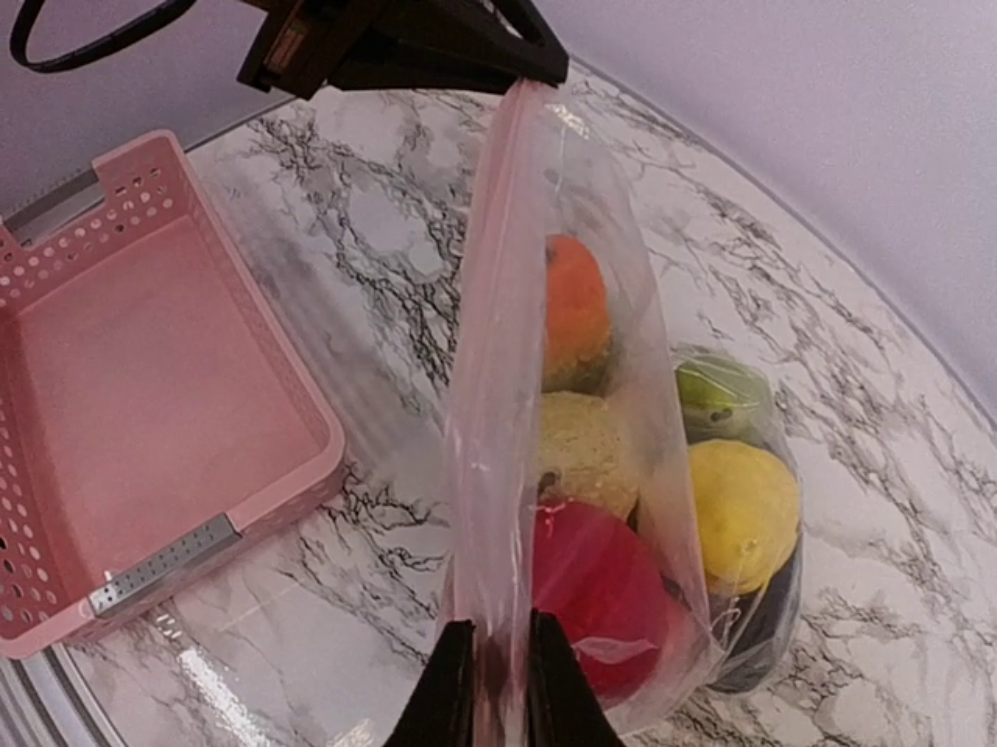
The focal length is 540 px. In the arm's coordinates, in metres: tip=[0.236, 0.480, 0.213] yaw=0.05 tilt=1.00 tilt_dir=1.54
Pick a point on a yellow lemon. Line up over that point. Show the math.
Yellow lemon: pixel (745, 490)
Spot straight below the gripper: (498, 637)
Gap right in the image ≈ 0.135 m
Gap up in the image ≈ 0.062 m
Image right, in the arm's axes = (cos(yaw), sin(yaw)) = (cos(0.05), sin(0.05)) = (0.999, 0.050)
Image up, in the arm's axes = (-sin(yaw), cos(yaw)) = (-0.050, 0.999)
Move = gap right × image right + gap up × image up = 0.135 × (0.999, 0.050) + 0.062 × (-0.050, 0.999) = (0.132, 0.069) m
Target = tip + move = (0.236, 0.480) + (0.132, 0.069) = (0.368, 0.549) m
Length of the move = √(0.132² + 0.069²) = 0.149 m
Lined up before moving (within 0.02 m)? 0.149 ≥ 0.02, so no
